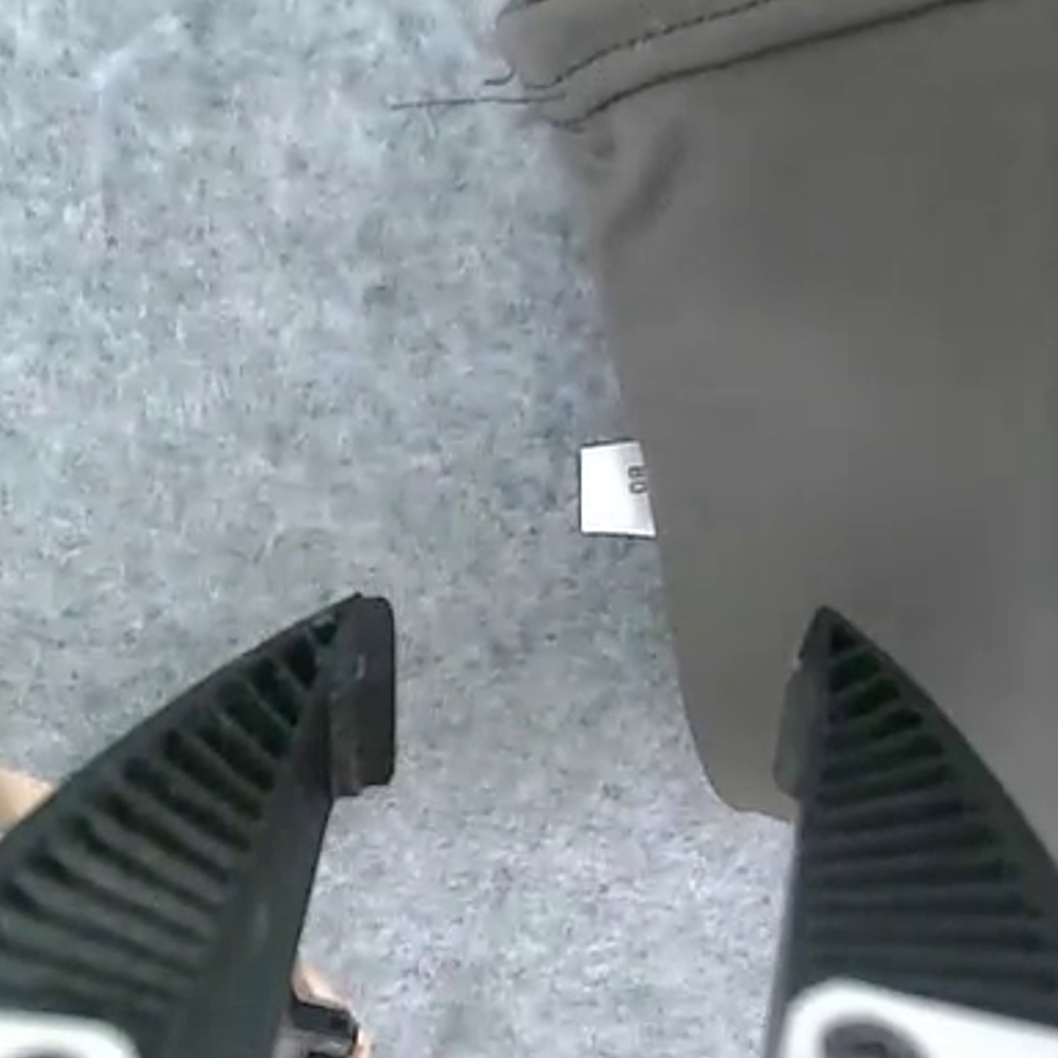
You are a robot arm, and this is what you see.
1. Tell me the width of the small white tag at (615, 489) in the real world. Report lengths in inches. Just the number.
0.4
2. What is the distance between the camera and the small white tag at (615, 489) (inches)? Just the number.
7.7
